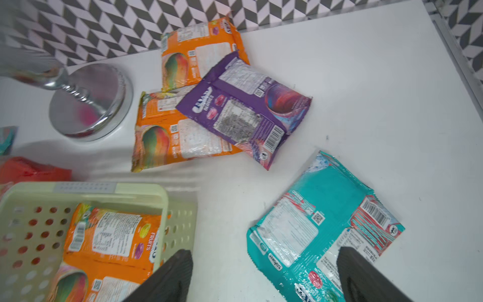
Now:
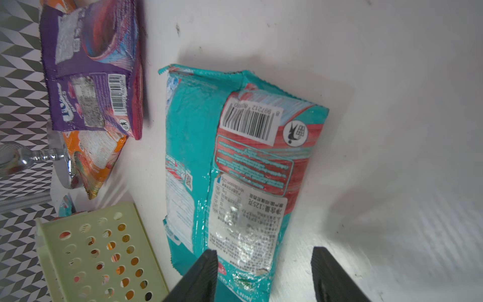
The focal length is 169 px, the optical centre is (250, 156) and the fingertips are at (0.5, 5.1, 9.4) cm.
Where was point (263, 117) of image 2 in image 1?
[383, 216]
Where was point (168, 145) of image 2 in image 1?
[301, 187]
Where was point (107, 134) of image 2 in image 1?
[220, 142]
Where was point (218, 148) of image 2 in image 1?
[355, 215]
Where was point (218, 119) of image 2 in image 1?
[360, 202]
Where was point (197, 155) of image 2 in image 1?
[335, 209]
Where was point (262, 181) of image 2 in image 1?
[374, 243]
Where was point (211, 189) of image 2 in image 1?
[340, 232]
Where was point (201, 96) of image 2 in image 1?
[349, 185]
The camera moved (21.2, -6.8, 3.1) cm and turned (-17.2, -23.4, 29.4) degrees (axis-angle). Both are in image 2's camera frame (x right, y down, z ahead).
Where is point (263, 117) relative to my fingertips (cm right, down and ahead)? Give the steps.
Same point in image 1: (383, 216)
Lens distortion: small
Corrected for the turn = (383, 216) rotated by (17.2, 23.4, -29.4) degrees = (571, 40)
Disparity in x = 571 - 263 = 308 px
Pixels from centre = 571 - 250 = 321 px
Depth = (focal length · move right - pixels from centre · move ahead) / disparity = (169 · 21.2 - 321 · 3.1) / 308 = (3582.8 - 995.1) / 308 = 2587.7 / 308 = 8.4 cm
Right of the camera = (x - centre x) · depth / focal length = (263 - 250) · 8.4 / 169 = 0.6 cm
Down from the camera = (y - centre y) · depth / focal length = (117 - 156) · 8.4 / 169 = -1.9 cm
From the fingertips = (right, down, depth) - fingertips = (0.6, -1.9, 8.4) - (0.5, 5.1, 9.4) = (0.1, -7.0, -1.0) cm
Would the fingertips close on that exact spot? no
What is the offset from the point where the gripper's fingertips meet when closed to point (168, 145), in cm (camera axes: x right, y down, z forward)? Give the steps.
Same point in image 1: (301, 187)
Lens distortion: small
Corrected for the turn = (301, 187) rotated by (17.2, 23.4, -29.4) degrees = (389, 80)
Disparity in x = 389 - 168 = 221 px
Pixels from centre = 389 - 250 = 139 px
Depth = (focal length · move right - pixels from centre · move ahead) / disparity = (169 · 21.2 - 139 · 3.1) / 221 = (3582.8 - 430.9) / 221 = 3151.9 / 221 = 14.3 cm
Right of the camera ≈ -7.1 cm
Down from the camera ≈ -0.9 cm
From the fingertips = (right, down, depth) - fingertips = (-7.1, -0.9, 14.3) - (0.5, 5.1, 9.4) = (-7.6, -6.0, 4.9) cm
Would the fingertips close on that exact spot? no
